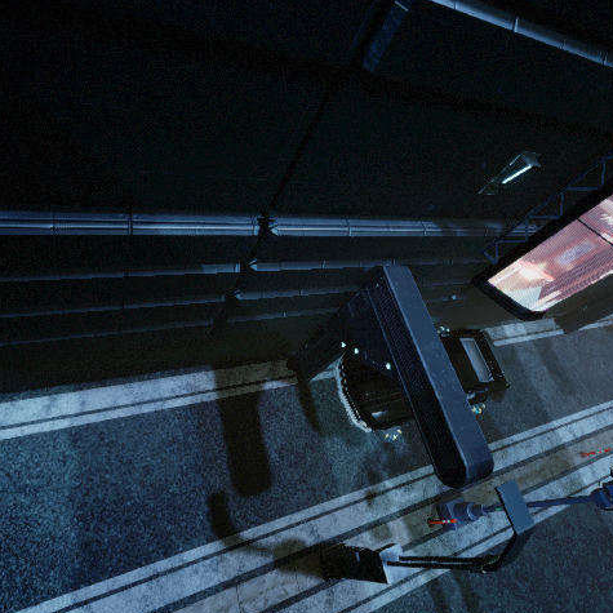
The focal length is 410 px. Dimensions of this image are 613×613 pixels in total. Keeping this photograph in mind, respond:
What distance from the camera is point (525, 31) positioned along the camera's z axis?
355 cm

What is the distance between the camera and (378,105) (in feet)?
13.6

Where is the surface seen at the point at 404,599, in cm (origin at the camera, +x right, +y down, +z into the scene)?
(219, 648, 990)

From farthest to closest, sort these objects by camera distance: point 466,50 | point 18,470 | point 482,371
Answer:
point 482,371, point 18,470, point 466,50

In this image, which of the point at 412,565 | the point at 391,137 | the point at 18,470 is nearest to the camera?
the point at 391,137

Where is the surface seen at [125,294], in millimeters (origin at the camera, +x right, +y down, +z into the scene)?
(-2549, -186, 5850)

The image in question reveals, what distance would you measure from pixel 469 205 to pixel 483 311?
765 cm

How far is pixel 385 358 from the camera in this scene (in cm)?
786

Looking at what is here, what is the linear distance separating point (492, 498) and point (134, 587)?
9.13 meters

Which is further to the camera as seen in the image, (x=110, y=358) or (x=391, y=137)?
(x=110, y=358)

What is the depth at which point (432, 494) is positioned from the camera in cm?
1136

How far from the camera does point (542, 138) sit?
5511 millimetres

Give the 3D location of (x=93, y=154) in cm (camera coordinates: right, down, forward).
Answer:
(-200, -144, 376)

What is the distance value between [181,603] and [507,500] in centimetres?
648

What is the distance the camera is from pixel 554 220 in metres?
6.93

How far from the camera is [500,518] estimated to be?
1181 cm

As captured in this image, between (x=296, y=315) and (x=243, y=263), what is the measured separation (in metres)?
2.25

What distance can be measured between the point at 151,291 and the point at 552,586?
12.7 meters

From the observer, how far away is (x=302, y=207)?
5.44 metres

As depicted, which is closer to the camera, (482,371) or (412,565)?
(412,565)

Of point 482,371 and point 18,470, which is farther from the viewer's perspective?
point 482,371

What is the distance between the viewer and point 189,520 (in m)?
8.89

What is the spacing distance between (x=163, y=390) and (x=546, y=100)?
29.8 feet
